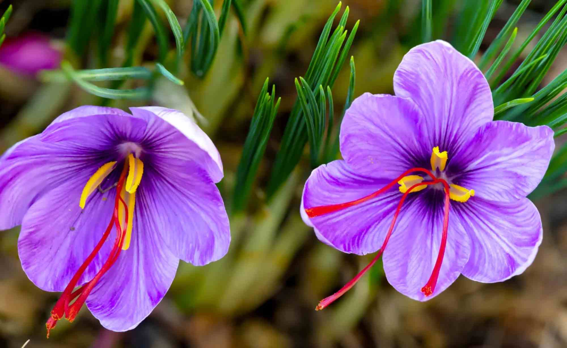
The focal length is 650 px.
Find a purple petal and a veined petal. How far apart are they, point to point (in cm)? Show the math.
Purple petal: pixel (64, 233), depth ≈ 15.3 cm
Veined petal: pixel (134, 277), depth ≈ 15.0 cm
Offset in the image plane ≈ 2.0 cm
Depth offset = 15.3 - 15.0 = 0.3 cm
Total distance = sqrt(offset in the image plane^2 + depth offset^2) = sqrt(2.0^2 + 0.3^2) = 2.0 cm
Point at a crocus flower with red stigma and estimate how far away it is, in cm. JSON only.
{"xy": [432, 179], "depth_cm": 15.8}
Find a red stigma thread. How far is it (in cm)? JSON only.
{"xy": [89, 286], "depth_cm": 14.1}
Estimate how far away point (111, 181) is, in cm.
16.2
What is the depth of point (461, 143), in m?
0.149
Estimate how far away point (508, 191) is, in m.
0.145
